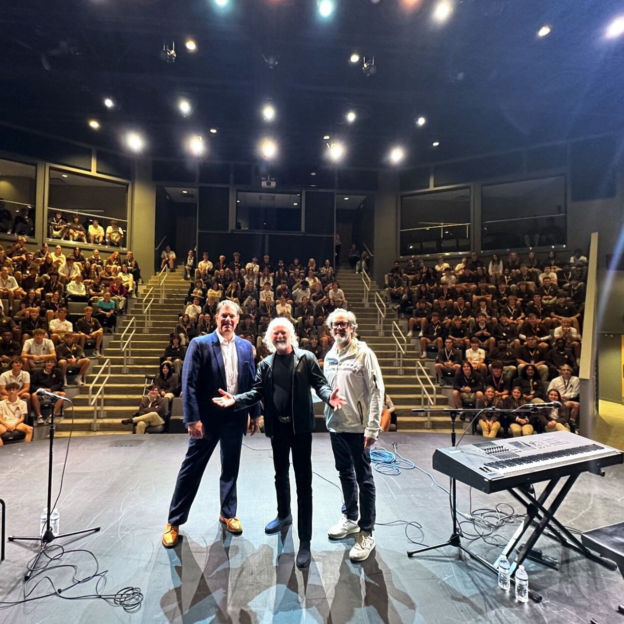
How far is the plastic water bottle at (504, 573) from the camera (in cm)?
218.2
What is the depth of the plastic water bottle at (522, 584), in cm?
205.3
